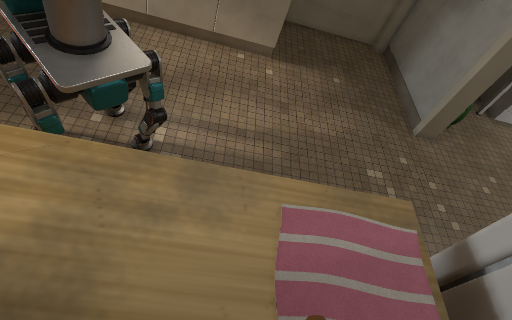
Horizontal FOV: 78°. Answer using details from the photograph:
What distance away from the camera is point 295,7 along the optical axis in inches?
102.27

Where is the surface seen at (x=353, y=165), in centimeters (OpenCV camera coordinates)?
(56.7, 3.2, 183.4)

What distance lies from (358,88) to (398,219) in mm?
2053

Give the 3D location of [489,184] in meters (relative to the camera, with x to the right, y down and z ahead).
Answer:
(1.526, 0.160, 2.062)

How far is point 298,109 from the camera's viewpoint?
2014mm

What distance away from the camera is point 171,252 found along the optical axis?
35.4cm

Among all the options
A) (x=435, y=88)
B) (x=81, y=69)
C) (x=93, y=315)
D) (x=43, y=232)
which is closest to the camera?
(x=93, y=315)

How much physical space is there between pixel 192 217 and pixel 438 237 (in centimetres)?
169.0

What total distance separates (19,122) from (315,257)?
61.92 inches

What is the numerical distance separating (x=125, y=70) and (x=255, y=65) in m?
1.29

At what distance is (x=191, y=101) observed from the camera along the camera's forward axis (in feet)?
5.92

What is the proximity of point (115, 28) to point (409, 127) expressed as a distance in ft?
6.35

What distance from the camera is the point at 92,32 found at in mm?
986

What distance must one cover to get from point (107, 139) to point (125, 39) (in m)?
0.57

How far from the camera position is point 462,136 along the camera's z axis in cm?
232.5

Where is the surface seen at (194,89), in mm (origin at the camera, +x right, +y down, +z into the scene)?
(-365, -418, 1871)

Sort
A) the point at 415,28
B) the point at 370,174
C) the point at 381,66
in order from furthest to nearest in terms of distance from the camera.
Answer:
1. the point at 381,66
2. the point at 415,28
3. the point at 370,174

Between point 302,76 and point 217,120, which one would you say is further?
point 302,76

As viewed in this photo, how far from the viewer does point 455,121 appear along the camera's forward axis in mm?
2229

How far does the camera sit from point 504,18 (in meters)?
1.66

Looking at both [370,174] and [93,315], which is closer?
[93,315]

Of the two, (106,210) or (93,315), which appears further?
(106,210)

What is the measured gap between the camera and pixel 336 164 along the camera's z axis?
1.80m
